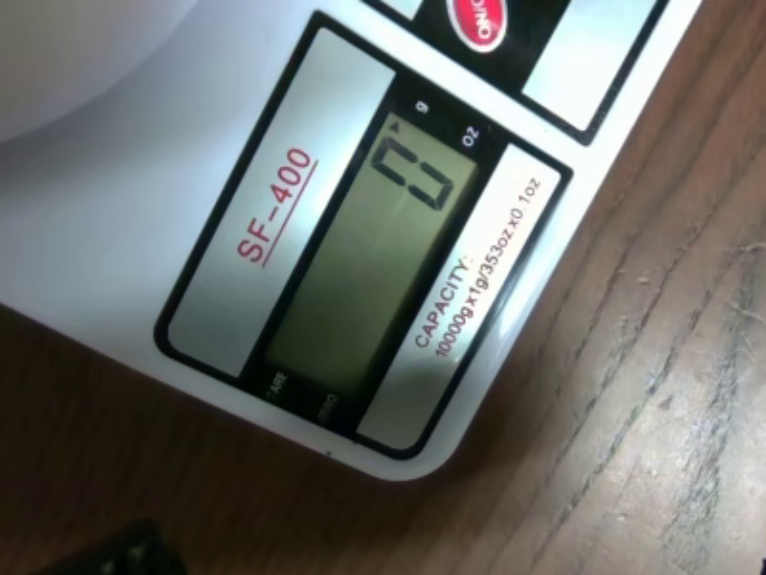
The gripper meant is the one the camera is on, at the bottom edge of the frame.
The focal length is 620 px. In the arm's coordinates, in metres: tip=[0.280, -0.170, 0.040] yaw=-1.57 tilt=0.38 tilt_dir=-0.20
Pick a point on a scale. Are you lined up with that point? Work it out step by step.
Scale: at (284, 227)
Going straight down, the gripper lands at: (456, 471)
Error right in the image ≈ -0.033 m
Error up in the image ≈ 0.054 m
Image right, in the arm's axes = (cos(yaw), sin(yaw)) = (cos(-1.57), sin(-1.57)) = (0.001, -1.000)
Image up, in the arm's axes = (-sin(yaw), cos(yaw)) = (1.000, 0.001)
Move = error right × image right + error up × image up = -0.033 × (0.001, -1.000) + 0.054 × (1.000, 0.001) = (0.054, 0.033) m
Goal = tip + move = (0.280, -0.170) + (0.054, 0.033) = (0.334, -0.137) m
Length of the move = √(0.054² + 0.033²) = 0.063 m
Lined up (within 0.02 m)? 0.063 ≥ 0.02, so no
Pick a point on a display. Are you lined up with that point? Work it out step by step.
Display: at (410, 179)
Going straight down, the gripper lands at: (456, 471)
Error right in the image ≈ -0.010 m
Error up in the image ≈ 0.063 m
Image right, in the arm's axes = (cos(yaw), sin(yaw)) = (cos(-1.57), sin(-1.57)) = (0.001, -1.000)
Image up, in the arm's axes = (-sin(yaw), cos(yaw)) = (1.000, 0.001)
Move = error right × image right + error up × image up = -0.010 × (0.001, -1.000) + 0.063 × (1.000, 0.001) = (0.063, 0.010) m
Goal = tip + move = (0.280, -0.170) + (0.063, 0.010) = (0.343, -0.160) m
Length of the move = √(0.063² + 0.010²) = 0.064 m
Lined up (within 0.02 m)? 0.064 ≥ 0.02, so no
